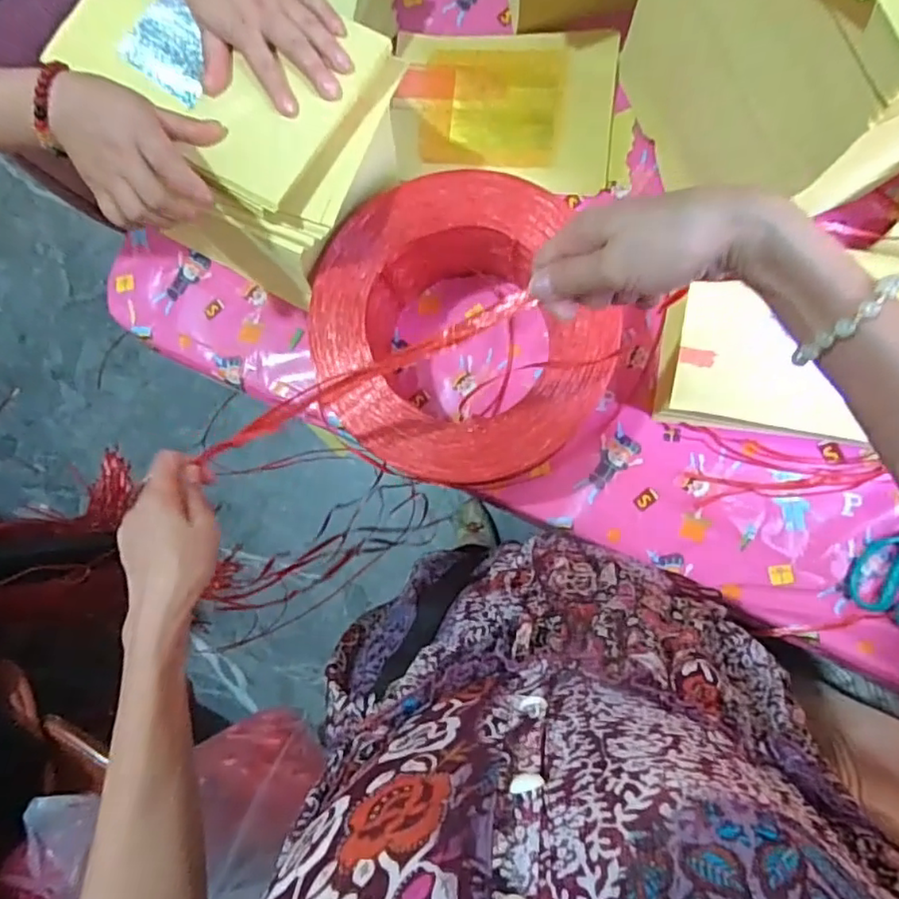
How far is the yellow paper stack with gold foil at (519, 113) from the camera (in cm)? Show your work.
Endpoints: (391, 114), (612, 114)
Physical span ≈ 23.2 cm
Apparent span = 612 - 391 = 221 px
Focal length ≈ 620 px
Depth = focal length · physical span / apparent span = 620 · 23.2 / 221 = 65.1 cm
